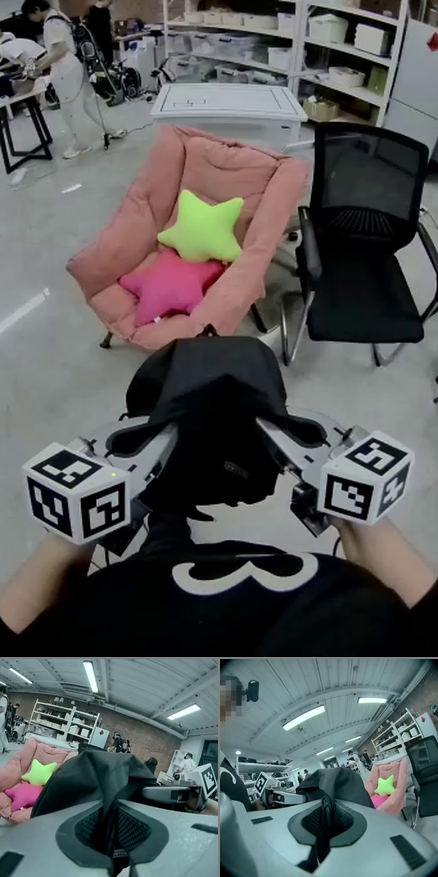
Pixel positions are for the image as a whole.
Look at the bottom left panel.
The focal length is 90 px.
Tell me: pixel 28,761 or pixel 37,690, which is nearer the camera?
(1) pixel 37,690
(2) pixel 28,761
2
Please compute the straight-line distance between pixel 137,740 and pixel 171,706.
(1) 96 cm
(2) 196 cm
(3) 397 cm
2
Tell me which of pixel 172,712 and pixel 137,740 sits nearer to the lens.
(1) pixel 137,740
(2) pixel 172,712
2
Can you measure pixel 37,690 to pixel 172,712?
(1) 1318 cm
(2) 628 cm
2
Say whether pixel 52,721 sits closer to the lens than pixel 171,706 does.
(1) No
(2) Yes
1
